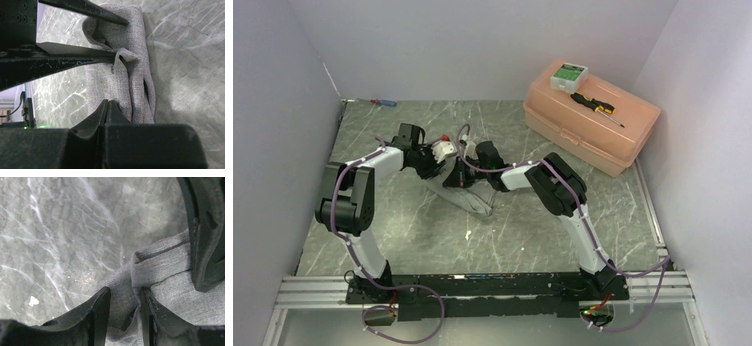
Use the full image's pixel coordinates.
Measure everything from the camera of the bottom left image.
- the napkin near (164, 268) range from camera (inches): 5
- required lateral move for the napkin near (164, 268): right
